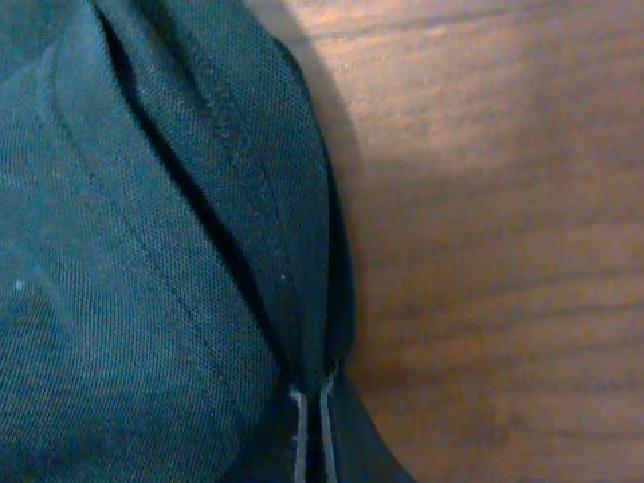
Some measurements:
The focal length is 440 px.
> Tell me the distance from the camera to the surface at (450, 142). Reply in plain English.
Measured from the camera, the surface at (450, 142) is 0.099 metres away.
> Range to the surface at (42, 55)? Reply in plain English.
The surface at (42, 55) lies at roughly 0.119 metres from the camera.
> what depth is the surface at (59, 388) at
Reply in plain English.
Seen from the camera, the surface at (59, 388) lies at a depth of 0.106 metres.
